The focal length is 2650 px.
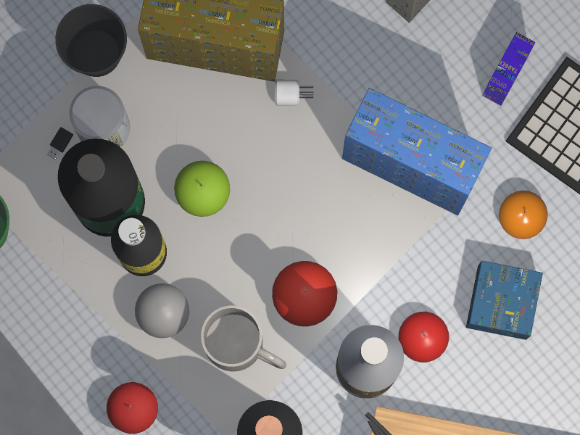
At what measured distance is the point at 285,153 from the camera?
3284 millimetres

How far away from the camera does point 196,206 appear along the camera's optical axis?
322.2 cm

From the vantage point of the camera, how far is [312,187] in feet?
10.759

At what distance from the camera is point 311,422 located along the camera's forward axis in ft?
10.648

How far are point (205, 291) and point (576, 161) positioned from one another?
19.07 inches

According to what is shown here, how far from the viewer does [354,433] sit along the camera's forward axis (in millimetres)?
3244

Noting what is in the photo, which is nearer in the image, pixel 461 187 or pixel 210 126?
pixel 461 187

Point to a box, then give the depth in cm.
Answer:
[215,35], 310.7 cm

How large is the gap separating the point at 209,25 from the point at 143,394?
456 millimetres

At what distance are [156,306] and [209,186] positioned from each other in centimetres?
15.9

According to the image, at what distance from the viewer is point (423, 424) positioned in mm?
3158

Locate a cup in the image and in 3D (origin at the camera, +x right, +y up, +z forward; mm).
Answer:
[91, 40], at (-247, 221, 3297)

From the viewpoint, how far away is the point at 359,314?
128.39 inches

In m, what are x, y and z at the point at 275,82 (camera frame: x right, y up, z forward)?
(-0.017, 0.167, 3.272)

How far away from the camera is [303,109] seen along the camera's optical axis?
129.56 inches

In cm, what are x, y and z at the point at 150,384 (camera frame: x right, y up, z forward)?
(-17.1, -20.5, 325.1)

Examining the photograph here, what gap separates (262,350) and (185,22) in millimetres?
403
